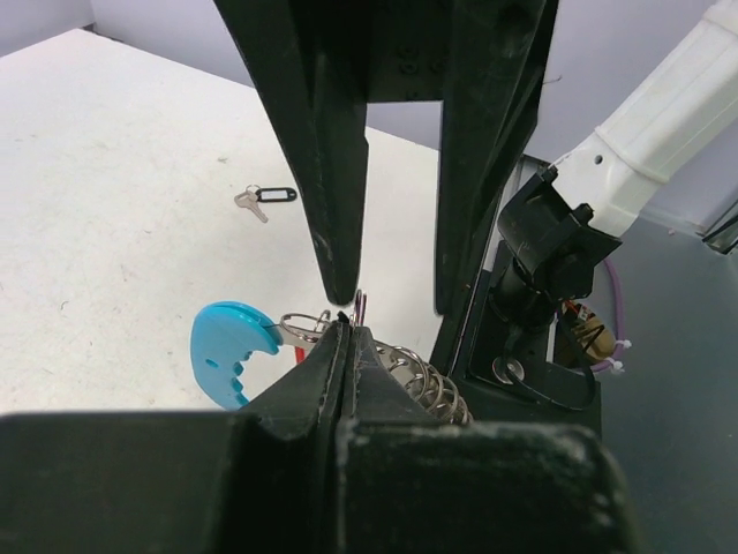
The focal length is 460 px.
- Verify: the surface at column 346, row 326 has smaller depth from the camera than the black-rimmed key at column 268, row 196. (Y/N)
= Y.
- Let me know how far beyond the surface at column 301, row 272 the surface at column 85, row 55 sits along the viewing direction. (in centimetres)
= 21.3
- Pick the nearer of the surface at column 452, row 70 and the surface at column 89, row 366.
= surface at column 452, row 70
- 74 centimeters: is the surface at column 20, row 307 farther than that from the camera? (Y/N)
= N.
